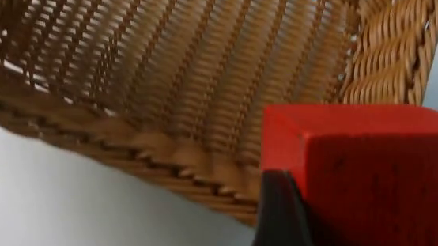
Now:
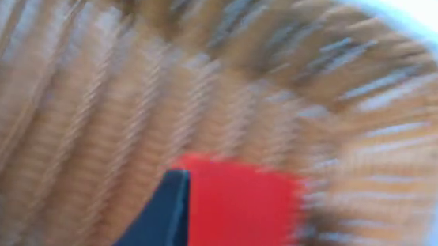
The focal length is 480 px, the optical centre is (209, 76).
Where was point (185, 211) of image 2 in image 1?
on the gripper
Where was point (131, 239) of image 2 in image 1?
on the gripper
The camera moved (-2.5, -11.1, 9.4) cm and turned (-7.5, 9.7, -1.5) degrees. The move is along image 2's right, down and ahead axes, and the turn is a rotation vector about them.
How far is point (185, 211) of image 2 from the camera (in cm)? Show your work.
Same point in image 1: it moves with the camera, so can't triangulate
Depth by eye ≈ 9.8 cm
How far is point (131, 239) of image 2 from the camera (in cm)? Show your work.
Same point in image 1: it moves with the camera, so can't triangulate
Depth by eye ≈ 8.5 cm
